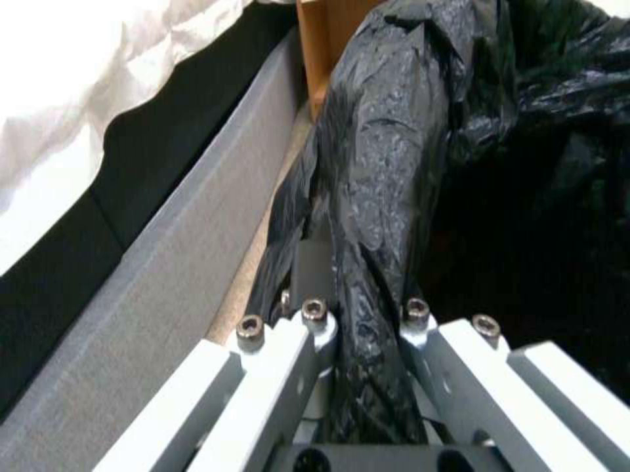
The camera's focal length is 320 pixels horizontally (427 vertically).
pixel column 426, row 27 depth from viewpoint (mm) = 128
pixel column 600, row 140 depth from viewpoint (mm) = 159
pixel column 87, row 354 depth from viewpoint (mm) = 363
